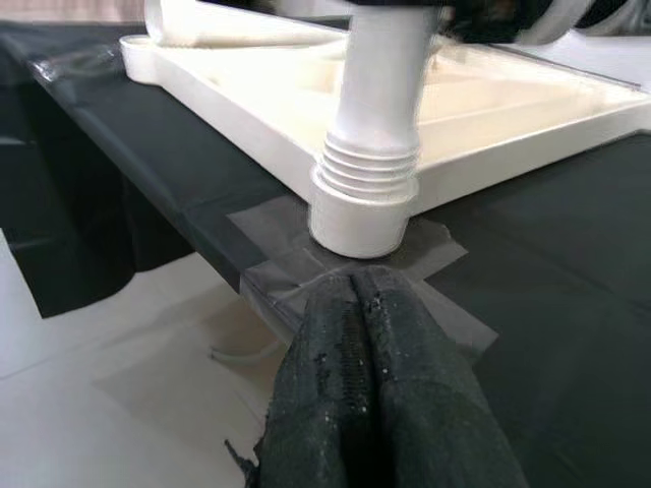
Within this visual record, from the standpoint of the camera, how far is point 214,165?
29.0 centimetres

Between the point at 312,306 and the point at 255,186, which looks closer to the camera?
the point at 312,306

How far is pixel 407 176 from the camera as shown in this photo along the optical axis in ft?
0.634

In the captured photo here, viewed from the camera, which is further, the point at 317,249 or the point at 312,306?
the point at 317,249

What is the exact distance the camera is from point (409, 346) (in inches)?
2.57

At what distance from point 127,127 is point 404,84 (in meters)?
0.256

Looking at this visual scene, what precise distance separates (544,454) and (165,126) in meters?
0.333

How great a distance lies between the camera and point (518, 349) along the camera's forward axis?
0.182 metres

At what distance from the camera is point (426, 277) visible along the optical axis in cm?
21.5

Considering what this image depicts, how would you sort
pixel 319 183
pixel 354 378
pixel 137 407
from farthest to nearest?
pixel 137 407
pixel 319 183
pixel 354 378

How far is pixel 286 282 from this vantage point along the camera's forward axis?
19.8cm

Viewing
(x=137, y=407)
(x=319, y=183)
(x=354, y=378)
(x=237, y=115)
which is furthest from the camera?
(x=137, y=407)

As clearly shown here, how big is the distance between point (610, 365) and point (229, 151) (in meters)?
0.266

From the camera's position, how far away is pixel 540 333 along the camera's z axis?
0.192 meters

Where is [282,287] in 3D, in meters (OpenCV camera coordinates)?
(-0.022, 0.020, 0.195)

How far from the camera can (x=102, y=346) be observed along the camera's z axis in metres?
0.958

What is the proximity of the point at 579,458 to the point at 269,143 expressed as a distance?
226mm

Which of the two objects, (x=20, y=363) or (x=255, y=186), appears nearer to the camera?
(x=255, y=186)

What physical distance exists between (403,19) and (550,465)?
0.536 feet

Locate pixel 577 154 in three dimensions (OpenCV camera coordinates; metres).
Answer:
(0.235, -0.086, 0.392)

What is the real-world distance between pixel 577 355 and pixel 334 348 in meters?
0.163

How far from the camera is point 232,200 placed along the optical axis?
10.03 inches

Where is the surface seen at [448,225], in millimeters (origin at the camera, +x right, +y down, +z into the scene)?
(75, -12, 261)
